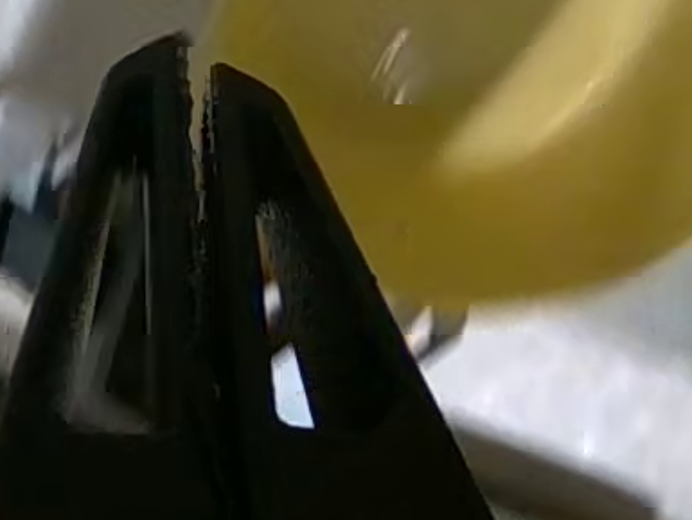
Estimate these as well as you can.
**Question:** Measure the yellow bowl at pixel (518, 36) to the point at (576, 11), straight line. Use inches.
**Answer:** 0.6 in.

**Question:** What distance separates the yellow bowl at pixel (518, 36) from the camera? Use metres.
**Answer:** 0.315 m.

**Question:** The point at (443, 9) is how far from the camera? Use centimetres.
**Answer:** 30.7 cm.

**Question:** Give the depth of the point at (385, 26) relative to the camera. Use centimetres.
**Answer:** 30.7 cm.

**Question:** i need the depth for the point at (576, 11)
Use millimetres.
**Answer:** 312 mm.

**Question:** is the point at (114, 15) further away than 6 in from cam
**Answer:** Yes.

